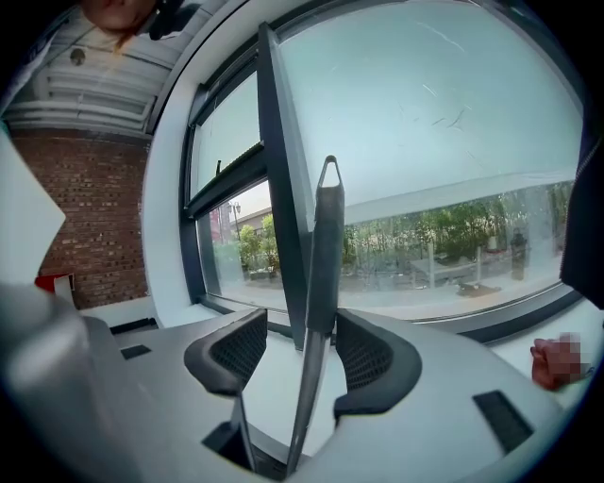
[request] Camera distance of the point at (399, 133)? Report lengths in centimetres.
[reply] 29.5 centimetres.
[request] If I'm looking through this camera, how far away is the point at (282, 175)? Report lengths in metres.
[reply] 0.371 metres.
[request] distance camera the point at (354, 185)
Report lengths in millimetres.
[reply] 376 millimetres.
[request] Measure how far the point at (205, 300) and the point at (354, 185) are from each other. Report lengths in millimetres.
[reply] 1016 millimetres.
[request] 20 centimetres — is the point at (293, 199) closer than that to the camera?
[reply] No.
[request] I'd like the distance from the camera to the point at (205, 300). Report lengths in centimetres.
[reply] 76.2 centimetres.
